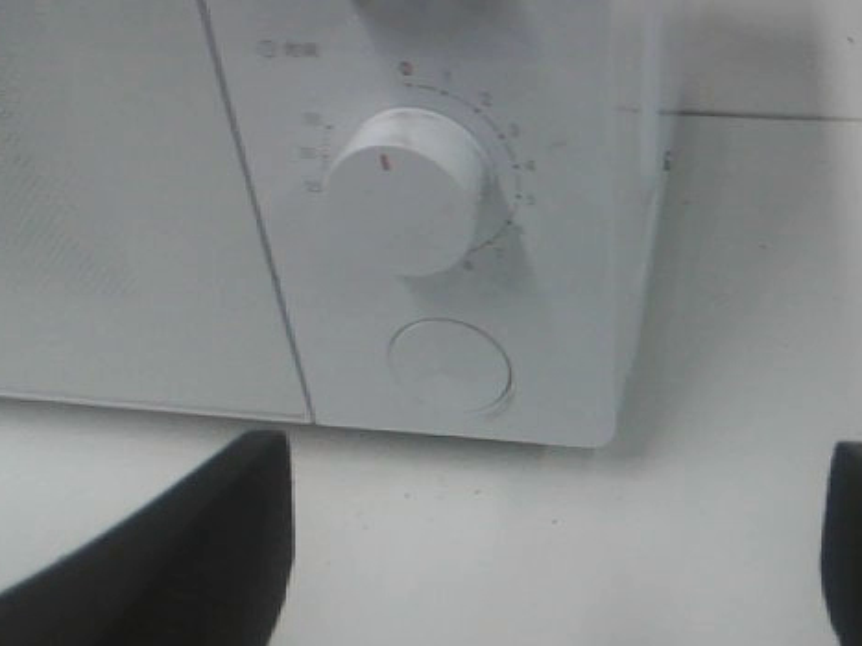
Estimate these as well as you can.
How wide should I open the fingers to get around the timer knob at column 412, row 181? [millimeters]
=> Around 36 mm across.
